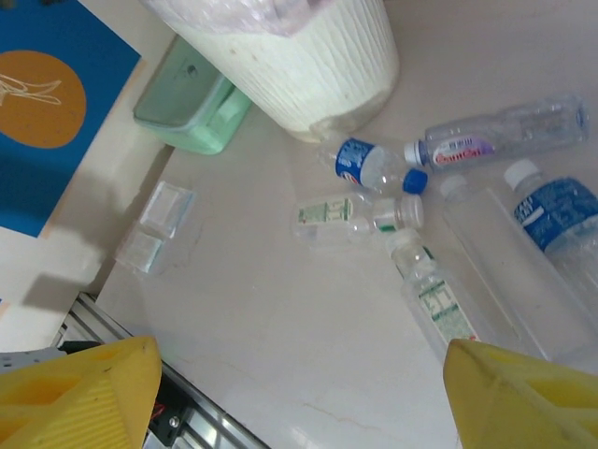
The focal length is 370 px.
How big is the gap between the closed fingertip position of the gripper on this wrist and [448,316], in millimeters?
287

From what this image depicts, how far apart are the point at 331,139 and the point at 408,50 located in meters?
0.21

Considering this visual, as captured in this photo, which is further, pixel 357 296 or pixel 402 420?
pixel 357 296

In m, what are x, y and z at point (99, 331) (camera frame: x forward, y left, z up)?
(0.690, 0.374, -0.203)

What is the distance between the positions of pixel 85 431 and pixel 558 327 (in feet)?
1.14

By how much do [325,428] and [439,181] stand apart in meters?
0.32

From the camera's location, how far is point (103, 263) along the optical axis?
2.605 feet

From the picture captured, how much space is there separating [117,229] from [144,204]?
79 mm

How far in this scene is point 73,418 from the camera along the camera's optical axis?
0.06 m

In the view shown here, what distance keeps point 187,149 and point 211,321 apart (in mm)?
360

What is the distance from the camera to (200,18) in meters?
0.35

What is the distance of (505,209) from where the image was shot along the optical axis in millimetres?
359

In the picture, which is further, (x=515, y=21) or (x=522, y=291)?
(x=515, y=21)

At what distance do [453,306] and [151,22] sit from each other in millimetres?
780

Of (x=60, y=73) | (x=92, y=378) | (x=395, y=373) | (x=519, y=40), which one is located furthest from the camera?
(x=60, y=73)

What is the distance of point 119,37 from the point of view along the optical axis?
71.1 cm

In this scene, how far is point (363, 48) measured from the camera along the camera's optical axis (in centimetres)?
45.2

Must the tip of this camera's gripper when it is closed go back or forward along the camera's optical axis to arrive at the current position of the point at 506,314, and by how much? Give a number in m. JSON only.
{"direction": "forward", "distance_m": 0.235}

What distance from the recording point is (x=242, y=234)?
59.5cm

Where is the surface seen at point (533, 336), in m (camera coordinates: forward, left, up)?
(0.307, -0.200, -0.094)

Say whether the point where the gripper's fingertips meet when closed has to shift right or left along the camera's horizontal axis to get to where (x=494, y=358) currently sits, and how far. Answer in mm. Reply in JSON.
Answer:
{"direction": "right", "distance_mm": 42}

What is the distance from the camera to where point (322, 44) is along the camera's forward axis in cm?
41.2

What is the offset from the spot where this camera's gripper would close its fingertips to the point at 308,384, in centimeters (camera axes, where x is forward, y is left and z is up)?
(35.2, -1.3, -16.2)

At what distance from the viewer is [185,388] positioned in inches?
21.21

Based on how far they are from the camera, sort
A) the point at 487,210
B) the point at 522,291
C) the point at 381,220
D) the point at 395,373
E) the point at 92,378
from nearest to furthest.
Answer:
1. the point at 92,378
2. the point at 522,291
3. the point at 487,210
4. the point at 395,373
5. the point at 381,220

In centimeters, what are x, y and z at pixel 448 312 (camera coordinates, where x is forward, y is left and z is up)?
(34.1, -14.2, -8.2)
